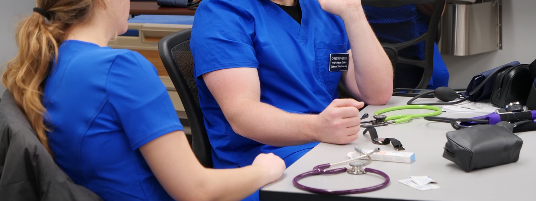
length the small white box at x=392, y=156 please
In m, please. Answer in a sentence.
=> The estimated length of the small white box at x=392, y=156 is 0.14 metres.
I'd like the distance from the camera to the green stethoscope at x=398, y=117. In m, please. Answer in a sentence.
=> Along the camera's viewing axis, the green stethoscope at x=398, y=117 is 2.42 metres out.
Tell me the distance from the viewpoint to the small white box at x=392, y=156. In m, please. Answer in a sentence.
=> The z-distance from the camera to the small white box at x=392, y=156 is 2.02 metres.
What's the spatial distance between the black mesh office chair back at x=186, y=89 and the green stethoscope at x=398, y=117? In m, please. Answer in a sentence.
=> The direct distance between the black mesh office chair back at x=186, y=89 and the green stethoscope at x=398, y=117 works out to 0.69 metres.
